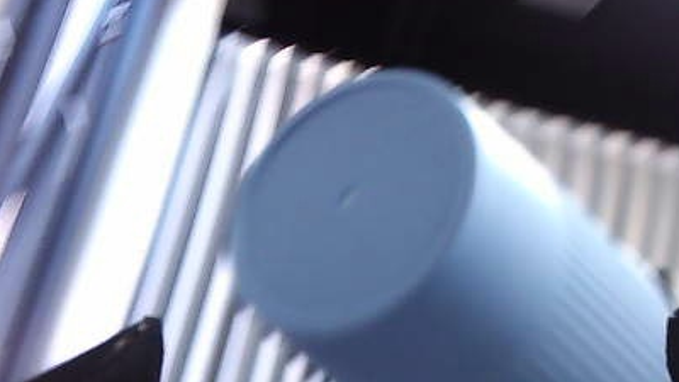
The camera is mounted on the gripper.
axial distance tip to the pale blue ribbed cup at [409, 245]	35mm
